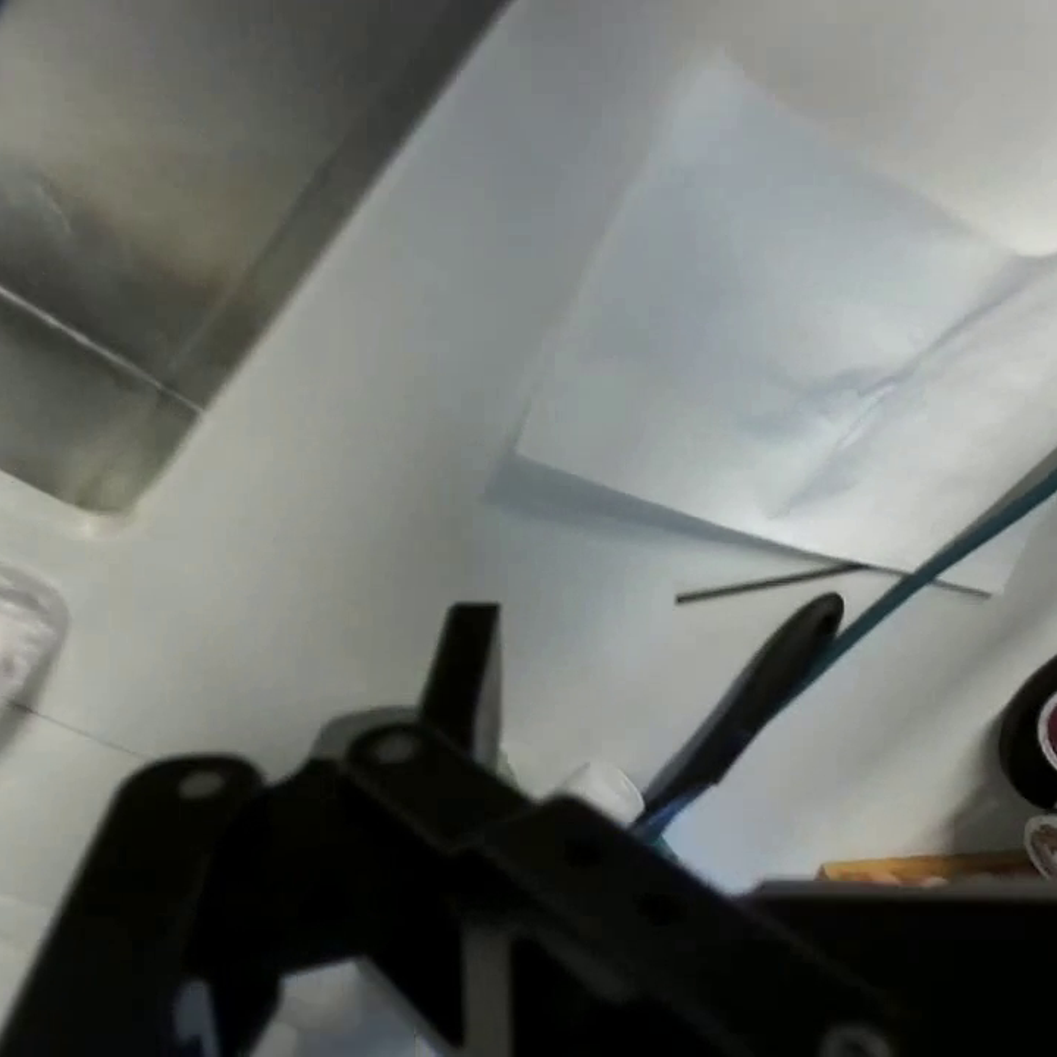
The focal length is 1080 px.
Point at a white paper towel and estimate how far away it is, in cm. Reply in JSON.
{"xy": [830, 364], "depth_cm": 47.3}
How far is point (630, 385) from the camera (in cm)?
46.6
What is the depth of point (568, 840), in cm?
9.3
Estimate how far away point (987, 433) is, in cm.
50.7
